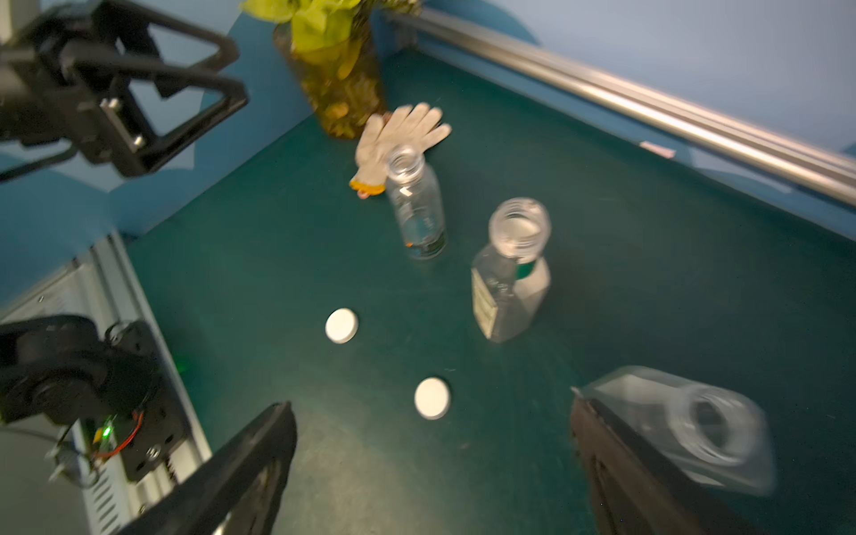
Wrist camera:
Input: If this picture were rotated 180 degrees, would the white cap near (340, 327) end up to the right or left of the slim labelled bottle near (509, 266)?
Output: right
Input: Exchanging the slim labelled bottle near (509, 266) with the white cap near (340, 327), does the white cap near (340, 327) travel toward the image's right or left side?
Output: right
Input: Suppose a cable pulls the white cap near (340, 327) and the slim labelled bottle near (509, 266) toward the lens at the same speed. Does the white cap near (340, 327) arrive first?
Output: no
